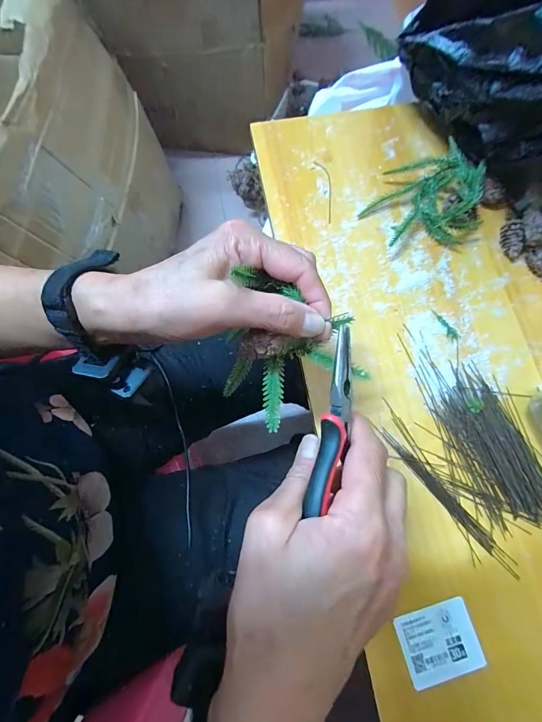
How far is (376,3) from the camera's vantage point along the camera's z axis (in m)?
1.173

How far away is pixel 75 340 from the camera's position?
22.8 cm

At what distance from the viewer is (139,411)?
1.333 ft

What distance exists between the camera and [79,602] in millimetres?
270

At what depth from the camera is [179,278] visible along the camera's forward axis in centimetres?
18.6

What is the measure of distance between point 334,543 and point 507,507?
0.228 meters

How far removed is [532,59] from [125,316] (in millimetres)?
351

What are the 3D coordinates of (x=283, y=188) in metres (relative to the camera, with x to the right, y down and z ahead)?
(0.013, -0.189, 0.377)

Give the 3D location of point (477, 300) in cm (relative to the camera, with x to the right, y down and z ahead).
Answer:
(20.5, -6.0, 34.3)

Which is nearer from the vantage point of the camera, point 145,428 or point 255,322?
point 255,322

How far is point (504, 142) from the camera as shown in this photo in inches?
12.49

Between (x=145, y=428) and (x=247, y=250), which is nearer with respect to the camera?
(x=247, y=250)

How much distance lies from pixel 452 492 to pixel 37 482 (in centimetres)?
33.3

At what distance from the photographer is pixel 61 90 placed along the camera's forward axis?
0.527 meters

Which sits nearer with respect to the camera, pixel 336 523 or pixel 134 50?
pixel 336 523

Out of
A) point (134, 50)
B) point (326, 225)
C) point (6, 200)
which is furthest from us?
point (134, 50)

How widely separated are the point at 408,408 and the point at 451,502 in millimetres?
85

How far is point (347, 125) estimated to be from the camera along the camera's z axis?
0.403m

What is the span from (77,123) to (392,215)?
530 millimetres

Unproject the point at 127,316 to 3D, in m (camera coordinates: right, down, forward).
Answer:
(-0.079, -0.025, 0.192)

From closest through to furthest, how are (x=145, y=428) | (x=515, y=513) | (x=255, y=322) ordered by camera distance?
(x=255, y=322) < (x=515, y=513) < (x=145, y=428)

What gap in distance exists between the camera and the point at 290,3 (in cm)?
72.2

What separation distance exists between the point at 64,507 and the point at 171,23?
34.92 inches
